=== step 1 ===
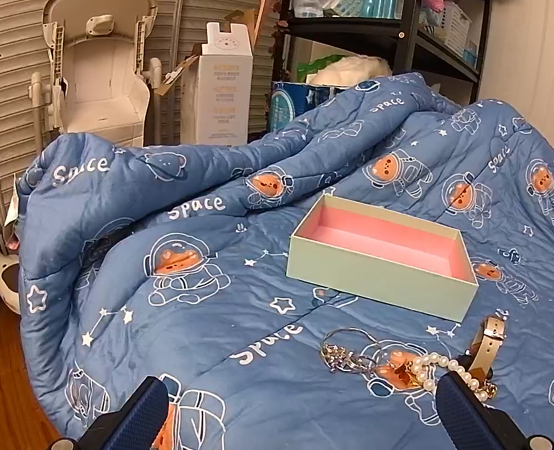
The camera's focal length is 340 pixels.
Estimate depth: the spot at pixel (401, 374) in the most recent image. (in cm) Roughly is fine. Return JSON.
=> {"value_cm": 24}
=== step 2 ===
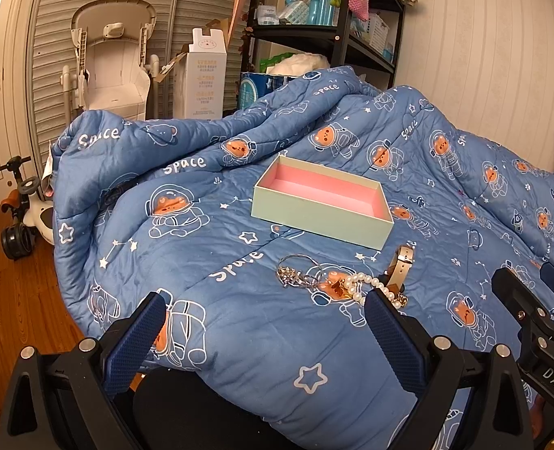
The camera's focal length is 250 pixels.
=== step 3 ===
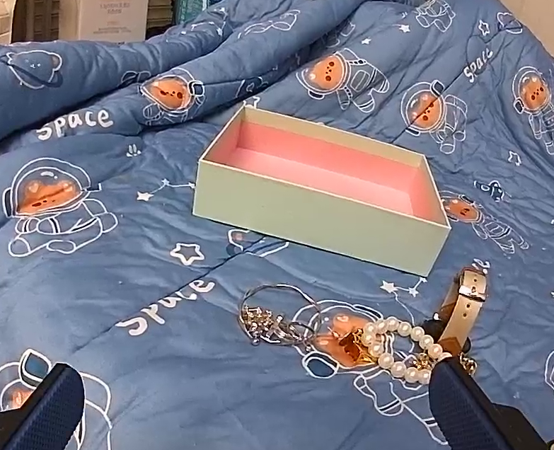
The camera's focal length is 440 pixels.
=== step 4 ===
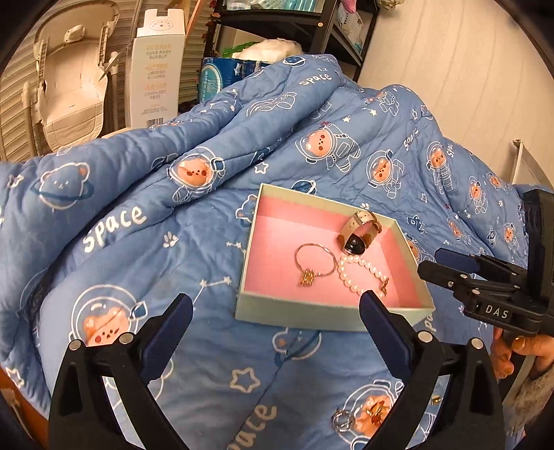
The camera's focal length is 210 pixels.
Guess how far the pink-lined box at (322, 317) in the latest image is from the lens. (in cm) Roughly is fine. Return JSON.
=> {"value_cm": 16}
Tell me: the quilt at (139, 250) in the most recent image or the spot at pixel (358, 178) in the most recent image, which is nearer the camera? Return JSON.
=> {"value": "quilt at (139, 250) in the most recent image"}
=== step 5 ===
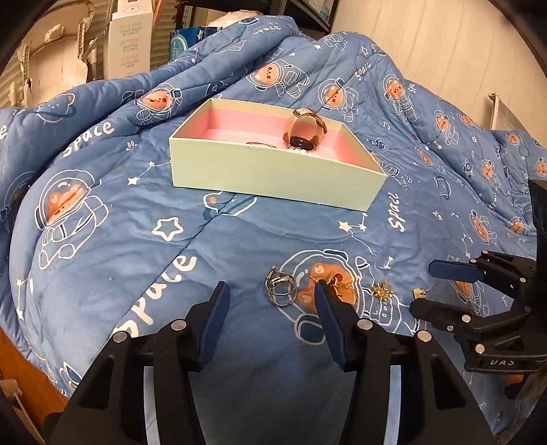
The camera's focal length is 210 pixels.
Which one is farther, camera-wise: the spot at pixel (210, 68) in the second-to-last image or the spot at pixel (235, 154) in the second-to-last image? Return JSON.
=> {"value": "spot at pixel (210, 68) in the second-to-last image"}
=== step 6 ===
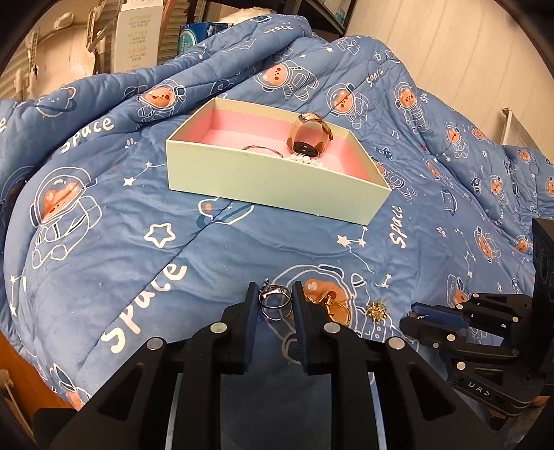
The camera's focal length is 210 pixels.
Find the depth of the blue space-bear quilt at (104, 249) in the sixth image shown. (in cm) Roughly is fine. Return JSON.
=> {"value_cm": 11}
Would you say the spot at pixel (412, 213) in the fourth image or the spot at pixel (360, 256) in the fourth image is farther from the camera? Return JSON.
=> {"value": "spot at pixel (412, 213) in the fourth image"}
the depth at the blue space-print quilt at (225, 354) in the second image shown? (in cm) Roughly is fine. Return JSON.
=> {"value_cm": 18}
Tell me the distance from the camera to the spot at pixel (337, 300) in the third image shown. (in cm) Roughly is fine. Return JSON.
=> {"value_cm": 29}
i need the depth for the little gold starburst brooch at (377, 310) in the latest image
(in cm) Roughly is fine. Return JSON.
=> {"value_cm": 14}
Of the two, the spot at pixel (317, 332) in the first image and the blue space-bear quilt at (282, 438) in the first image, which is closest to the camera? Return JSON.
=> {"value": "blue space-bear quilt at (282, 438) in the first image"}
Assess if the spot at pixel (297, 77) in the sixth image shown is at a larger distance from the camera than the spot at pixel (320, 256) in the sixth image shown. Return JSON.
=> {"value": true}
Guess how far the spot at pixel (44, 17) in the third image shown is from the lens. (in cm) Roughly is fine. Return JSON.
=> {"value_cm": 116}
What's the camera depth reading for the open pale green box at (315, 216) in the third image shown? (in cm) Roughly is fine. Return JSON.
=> {"value_cm": 33}
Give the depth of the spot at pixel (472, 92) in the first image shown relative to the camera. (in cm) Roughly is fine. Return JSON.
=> {"value_cm": 128}
